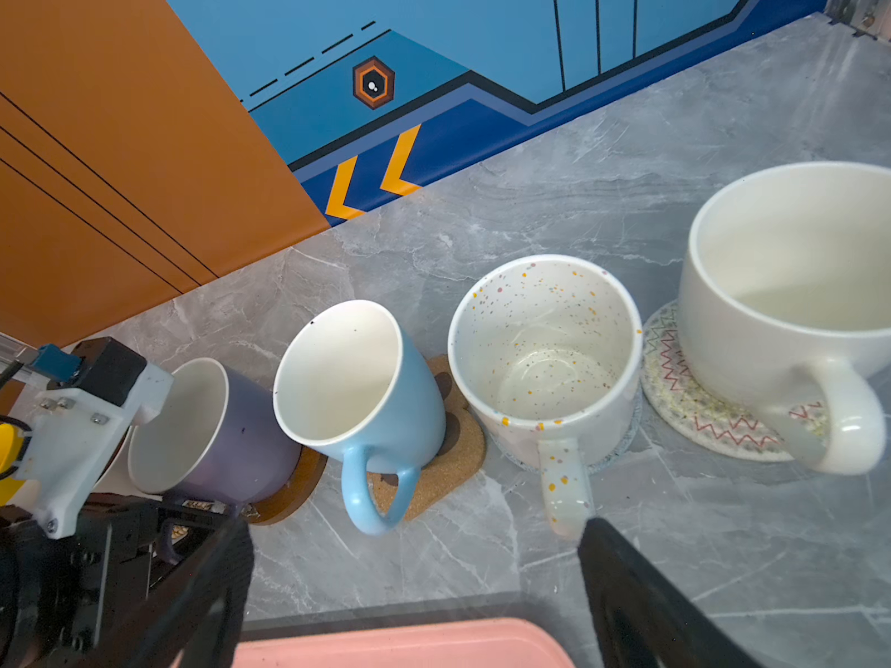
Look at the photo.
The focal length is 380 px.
teleop check: sideways distance from claw to the lilac mug near (240, 440), in millimetres?
That's 117 millimetres left.
Identify whether the brown disc coaster near (292, 491) is left or right of the gripper in the image.
The brown disc coaster near (292, 491)? left.
how much distance between gripper fingers and the cream-white mug near (825, 277)
(in millimetres)
About 230 millimetres straight-line.
How far is it, along the gripper's heading, from the fingertips to the speckled mug near (547, 347), in millimetres?
Looks like 167 millimetres.
Does the cream woven coaster near (697, 405) lie closer than 100 millimetres to the tips of the claw?
No.
Give the distance from the end effector fingertips to the paw-shaped coaster near (449, 462). (in millimetres)
I estimate 176 millimetres.
Estimate how far the speckled mug near (547, 347) sits to the left or right of the gripper tips. (in millimetres)
That's 92 millimetres right.
What's the forward offset of the light blue mug near (362, 382) from the fingertips along the tool axis, in millimetres?
That'd be 154 millimetres.
